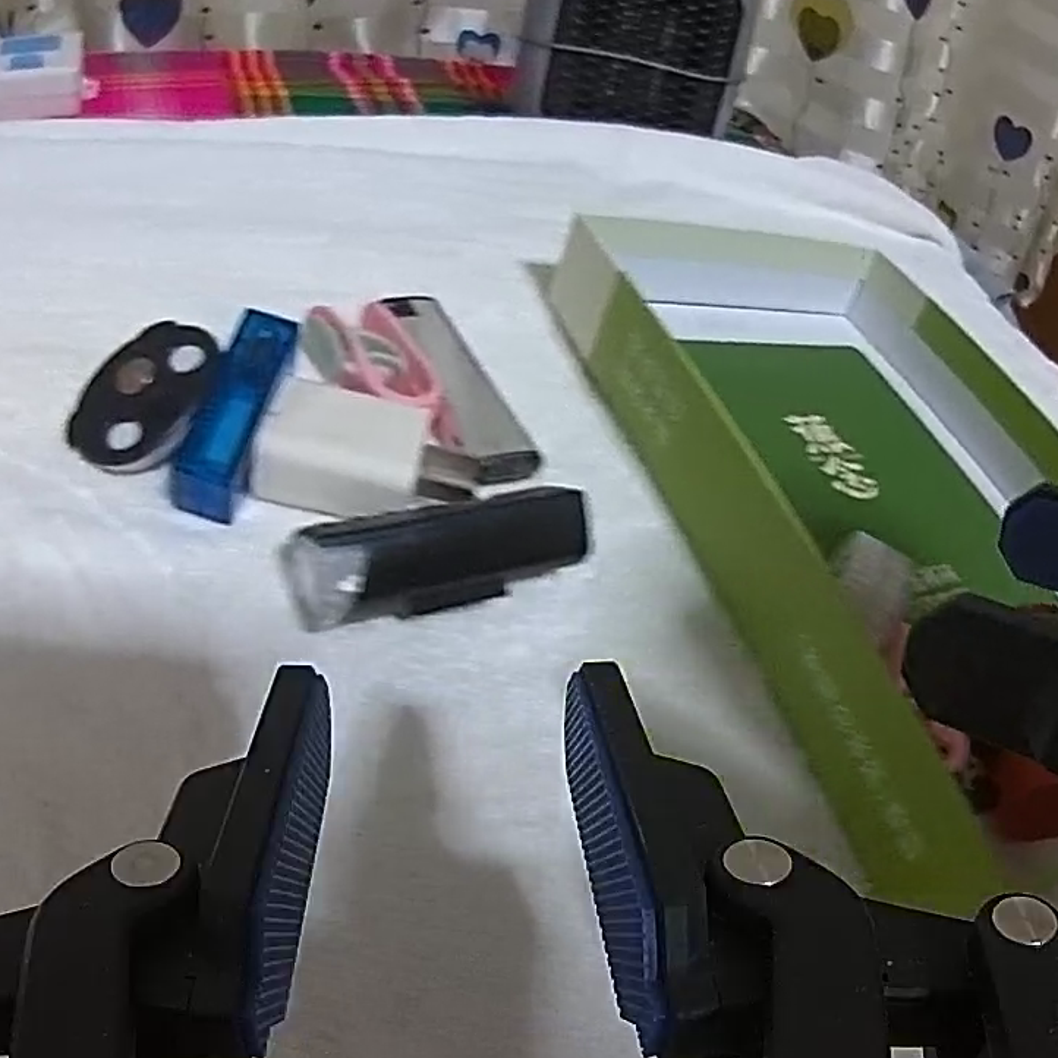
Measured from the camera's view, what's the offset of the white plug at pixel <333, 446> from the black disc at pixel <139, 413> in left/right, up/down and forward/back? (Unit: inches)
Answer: right: 2.0 inches, down: 0.3 inches, back: 0.3 inches
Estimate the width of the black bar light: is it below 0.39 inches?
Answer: no
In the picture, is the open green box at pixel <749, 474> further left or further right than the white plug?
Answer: right
